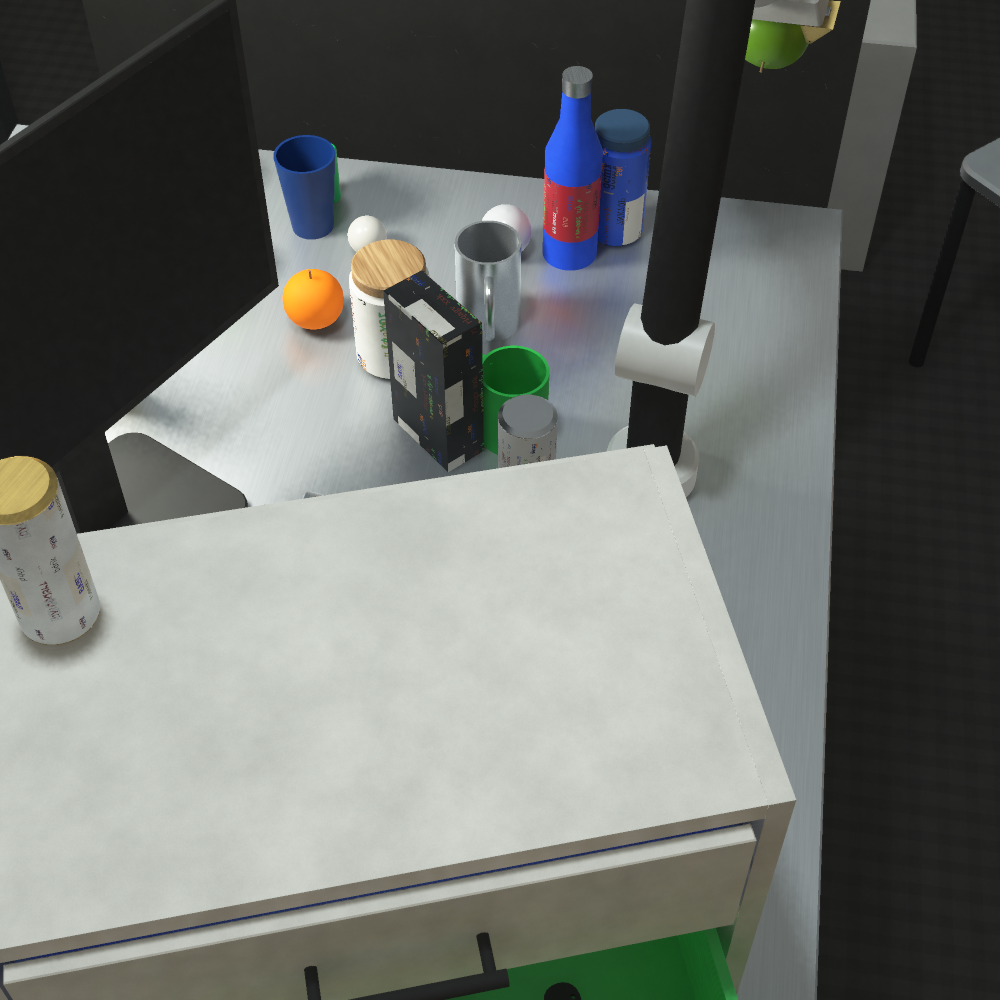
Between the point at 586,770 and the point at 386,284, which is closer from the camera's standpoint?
the point at 586,770

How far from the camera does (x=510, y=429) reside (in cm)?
135.0

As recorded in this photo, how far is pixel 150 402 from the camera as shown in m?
1.55

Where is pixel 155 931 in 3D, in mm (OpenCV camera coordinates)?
(-200, 251, 891)

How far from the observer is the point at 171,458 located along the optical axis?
4.892ft

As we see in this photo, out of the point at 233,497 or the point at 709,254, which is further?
the point at 233,497

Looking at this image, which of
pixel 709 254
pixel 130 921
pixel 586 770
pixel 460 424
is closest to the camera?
pixel 130 921

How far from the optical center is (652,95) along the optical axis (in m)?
1.98

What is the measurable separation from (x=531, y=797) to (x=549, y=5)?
1262 mm

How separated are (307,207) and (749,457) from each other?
55.7 cm

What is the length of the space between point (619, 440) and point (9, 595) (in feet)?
2.20

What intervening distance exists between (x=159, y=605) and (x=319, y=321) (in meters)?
0.62

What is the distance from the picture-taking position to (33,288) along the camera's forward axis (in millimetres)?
1187

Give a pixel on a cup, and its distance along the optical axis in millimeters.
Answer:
[307,184], 1641 millimeters

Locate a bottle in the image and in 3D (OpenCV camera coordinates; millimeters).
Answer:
(572,178), at (75, -332, 1580)

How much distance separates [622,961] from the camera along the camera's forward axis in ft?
3.79

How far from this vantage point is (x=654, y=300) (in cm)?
130.3

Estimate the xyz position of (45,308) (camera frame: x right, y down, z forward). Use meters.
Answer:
(-0.359, -0.151, 1.209)

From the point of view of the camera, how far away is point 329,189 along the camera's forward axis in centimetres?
166.6
